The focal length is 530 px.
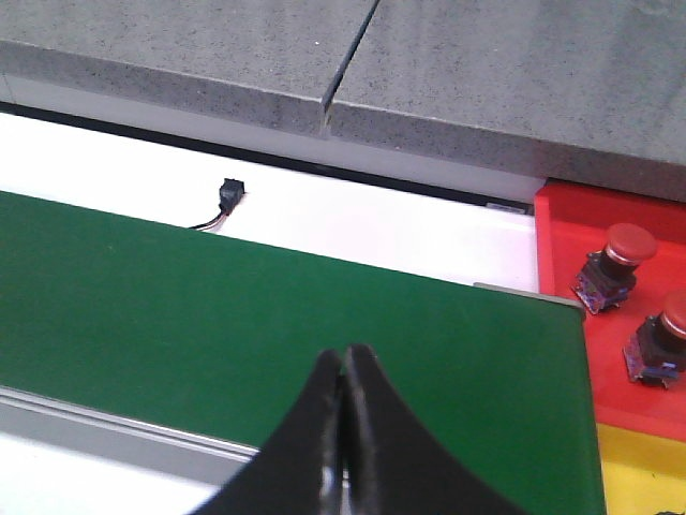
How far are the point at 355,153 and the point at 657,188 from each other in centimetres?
28.2

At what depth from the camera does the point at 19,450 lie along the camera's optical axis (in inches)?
13.80

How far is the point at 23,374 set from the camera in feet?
1.027

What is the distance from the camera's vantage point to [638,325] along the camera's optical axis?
1.495 feet

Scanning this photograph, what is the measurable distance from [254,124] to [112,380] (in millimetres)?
304

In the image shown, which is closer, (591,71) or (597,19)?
(591,71)

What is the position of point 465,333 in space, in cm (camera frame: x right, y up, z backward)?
(8.4, -5.9, -35.3)

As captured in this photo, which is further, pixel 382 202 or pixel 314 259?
pixel 382 202

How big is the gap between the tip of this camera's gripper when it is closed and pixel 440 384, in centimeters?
22.4

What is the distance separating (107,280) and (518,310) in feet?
0.933

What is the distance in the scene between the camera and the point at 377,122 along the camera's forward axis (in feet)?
1.641

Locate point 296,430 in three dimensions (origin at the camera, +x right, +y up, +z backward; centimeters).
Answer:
(-0.6, -2.8, -8.0)

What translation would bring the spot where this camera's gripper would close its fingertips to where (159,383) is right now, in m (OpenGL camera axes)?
(-0.110, -0.050, -0.198)

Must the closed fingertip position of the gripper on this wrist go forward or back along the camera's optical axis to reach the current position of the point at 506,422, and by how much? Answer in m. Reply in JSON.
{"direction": "forward", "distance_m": 0.195}

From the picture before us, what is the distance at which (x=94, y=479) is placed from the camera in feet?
1.121

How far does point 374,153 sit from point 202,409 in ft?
1.058

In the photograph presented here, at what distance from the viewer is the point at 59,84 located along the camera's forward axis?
1.837ft

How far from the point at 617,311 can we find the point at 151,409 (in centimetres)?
38.7

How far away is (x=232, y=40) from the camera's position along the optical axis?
571mm

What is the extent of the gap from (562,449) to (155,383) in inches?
9.37

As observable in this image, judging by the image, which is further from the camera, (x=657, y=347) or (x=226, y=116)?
(x=226, y=116)

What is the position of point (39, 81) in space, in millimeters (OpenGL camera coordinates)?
(-320, 175, -567)

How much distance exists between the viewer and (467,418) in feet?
1.024

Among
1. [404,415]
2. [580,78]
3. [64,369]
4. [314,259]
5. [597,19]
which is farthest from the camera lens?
[597,19]

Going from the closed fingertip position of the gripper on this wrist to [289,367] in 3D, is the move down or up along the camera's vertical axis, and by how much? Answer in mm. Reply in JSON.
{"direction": "down", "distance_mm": 44}

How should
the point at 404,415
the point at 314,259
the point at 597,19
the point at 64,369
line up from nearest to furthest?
the point at 404,415
the point at 64,369
the point at 314,259
the point at 597,19

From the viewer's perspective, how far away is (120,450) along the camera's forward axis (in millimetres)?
337
